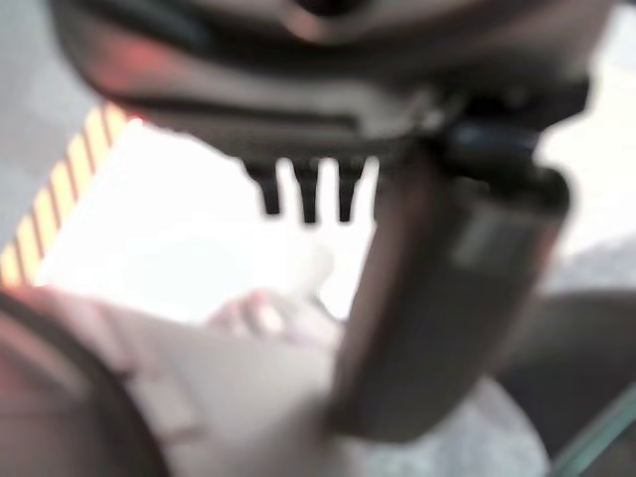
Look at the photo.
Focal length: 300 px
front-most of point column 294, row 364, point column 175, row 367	Point column 175, row 367
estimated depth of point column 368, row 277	7.8 centimetres
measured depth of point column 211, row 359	10.5 centimetres
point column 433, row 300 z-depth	6.3 centimetres
